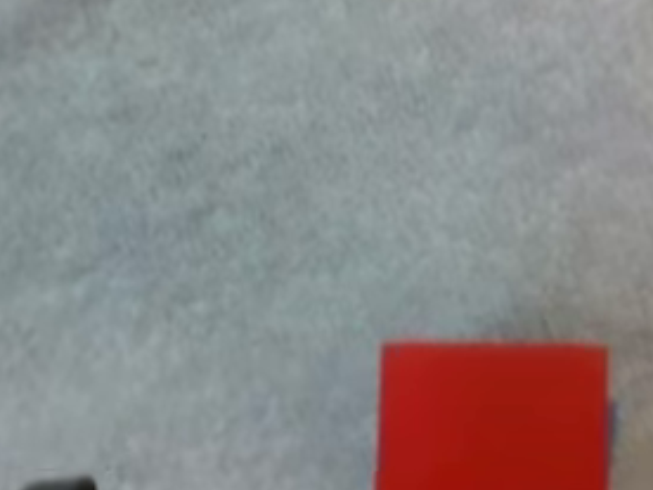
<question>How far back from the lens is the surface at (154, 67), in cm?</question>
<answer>35.2 cm.</answer>
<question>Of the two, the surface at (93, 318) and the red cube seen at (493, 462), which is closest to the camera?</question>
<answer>The red cube seen at (493, 462).</answer>
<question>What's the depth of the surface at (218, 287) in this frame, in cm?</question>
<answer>33.6 cm.</answer>
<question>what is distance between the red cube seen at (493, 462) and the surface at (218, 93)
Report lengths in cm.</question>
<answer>13.9 cm.</answer>
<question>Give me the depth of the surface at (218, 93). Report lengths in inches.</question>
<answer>13.7 in.</answer>
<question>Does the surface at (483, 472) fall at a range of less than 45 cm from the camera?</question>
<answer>Yes.</answer>
